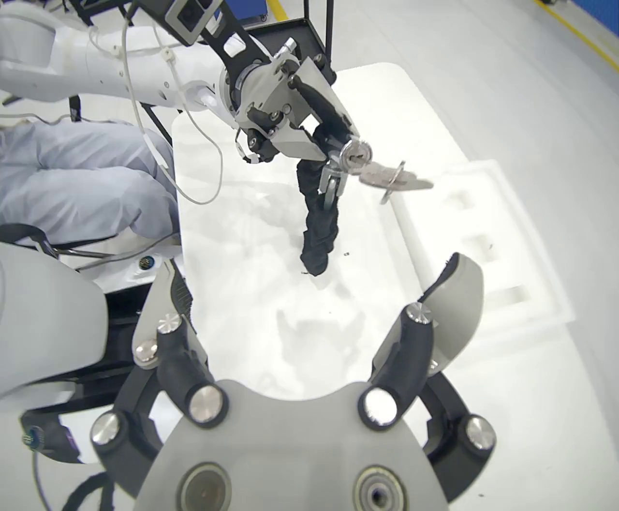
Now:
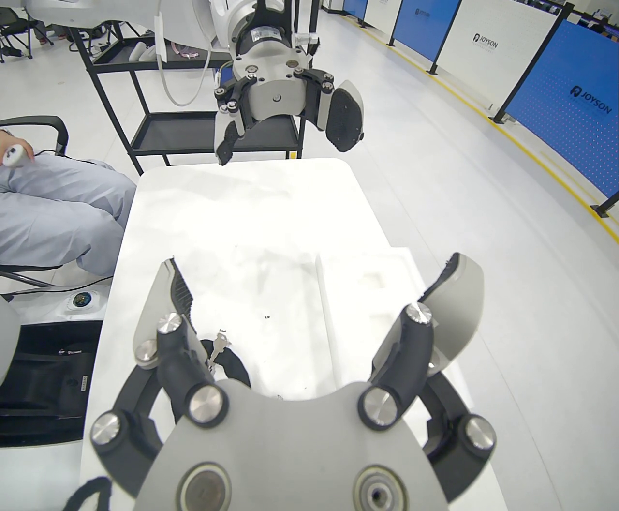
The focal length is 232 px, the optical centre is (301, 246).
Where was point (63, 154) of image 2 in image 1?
[80, 117]
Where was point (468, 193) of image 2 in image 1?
[522, 92]
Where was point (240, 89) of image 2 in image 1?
moved
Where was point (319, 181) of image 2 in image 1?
[370, 94]
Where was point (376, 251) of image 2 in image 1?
[457, 167]
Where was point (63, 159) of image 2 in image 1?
[83, 124]
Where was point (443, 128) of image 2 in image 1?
[485, 15]
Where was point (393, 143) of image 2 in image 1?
[428, 40]
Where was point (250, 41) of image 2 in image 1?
moved
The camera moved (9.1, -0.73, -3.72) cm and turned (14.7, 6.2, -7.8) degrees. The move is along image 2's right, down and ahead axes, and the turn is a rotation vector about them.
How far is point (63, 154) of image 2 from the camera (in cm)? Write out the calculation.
Match in image 1: (80, 117)
Lens distortion: too large to triangulate
Depth: about 81.5 cm
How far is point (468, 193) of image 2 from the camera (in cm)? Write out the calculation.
Match in image 1: (522, 92)
Lens distortion: too large to triangulate
Depth: about 180.6 cm
